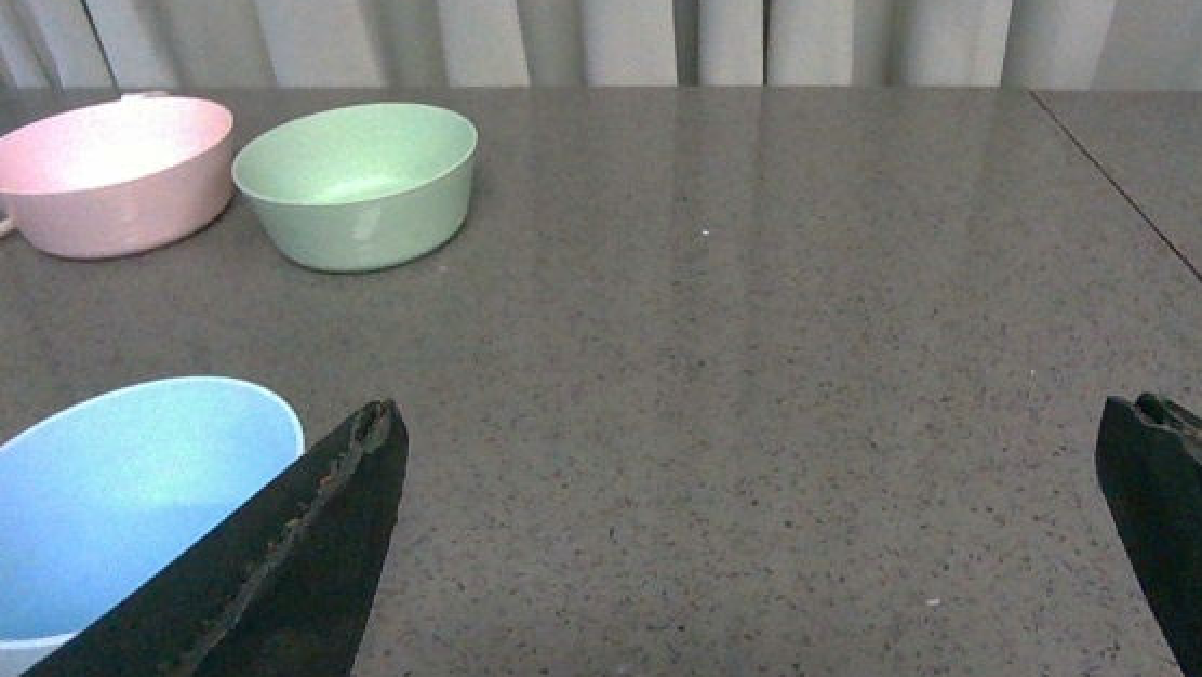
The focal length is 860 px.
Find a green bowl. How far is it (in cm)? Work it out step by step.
Pixel: (370, 208)
Edges: (241, 188), (470, 188)
Size in the image = 470 - 241 = 229 px
Actual size ≈ 10.8 cm
Depth = focal length · actual size / size in the image = 860 · 10.8 / 229 = 40.6 cm
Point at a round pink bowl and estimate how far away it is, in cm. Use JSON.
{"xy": [161, 176], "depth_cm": 41.2}
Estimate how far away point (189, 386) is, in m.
0.227
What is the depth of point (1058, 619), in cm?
24.7
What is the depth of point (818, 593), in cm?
25.6
